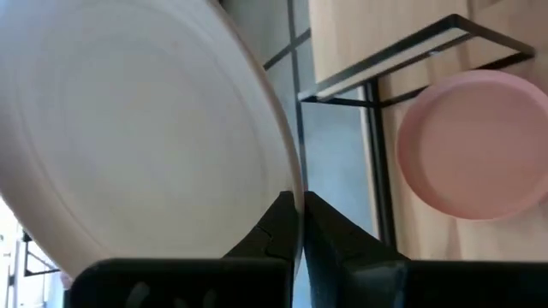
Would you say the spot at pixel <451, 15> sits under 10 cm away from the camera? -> no
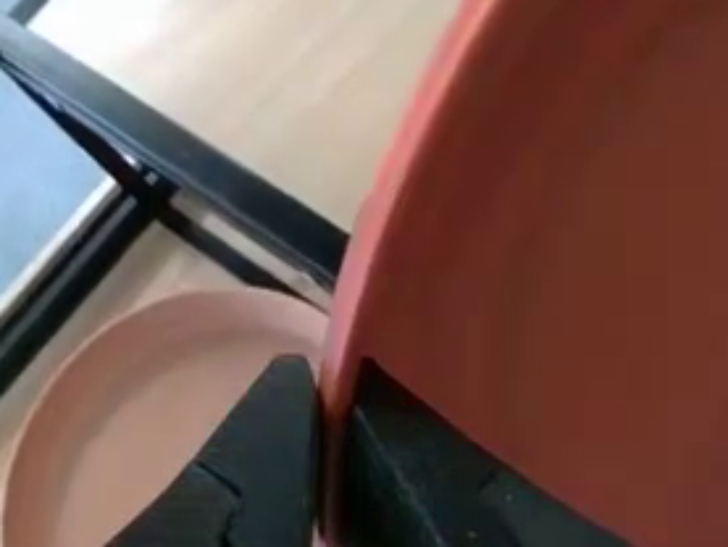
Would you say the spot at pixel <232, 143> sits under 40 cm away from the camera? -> yes
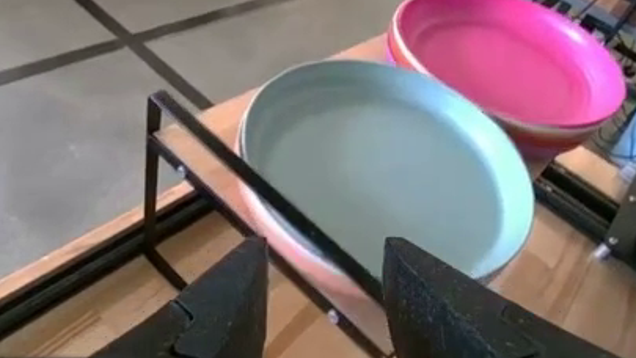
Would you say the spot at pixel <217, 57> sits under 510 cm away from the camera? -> yes
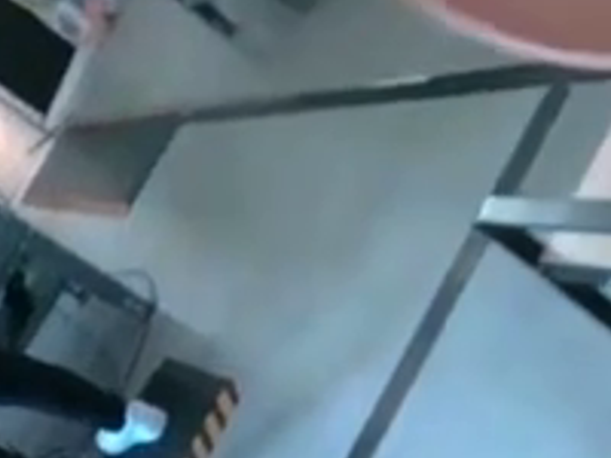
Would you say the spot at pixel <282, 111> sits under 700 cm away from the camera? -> yes
